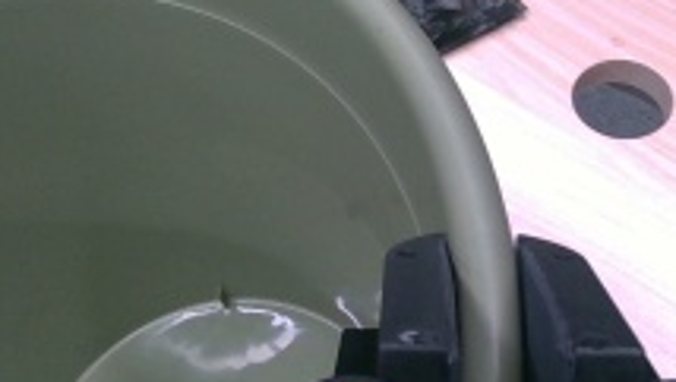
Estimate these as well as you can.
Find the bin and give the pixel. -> x=61, y=178
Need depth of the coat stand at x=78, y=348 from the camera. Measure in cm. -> Not in frame
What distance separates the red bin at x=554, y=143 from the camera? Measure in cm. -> Not in this picture
